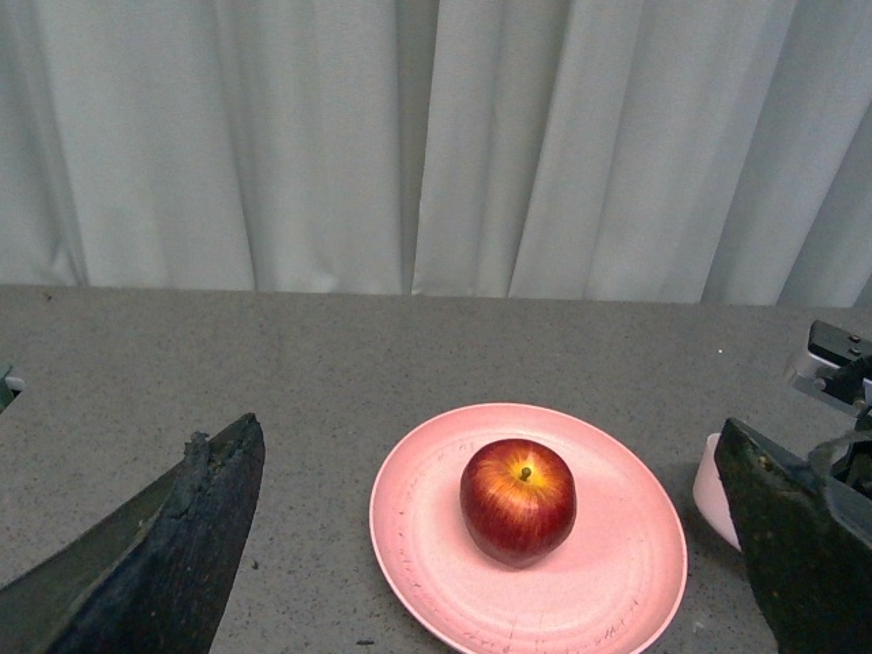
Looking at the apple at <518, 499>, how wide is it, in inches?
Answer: I'd say 3.0 in.
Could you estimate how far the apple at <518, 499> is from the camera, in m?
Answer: Somewhere near 0.352 m.
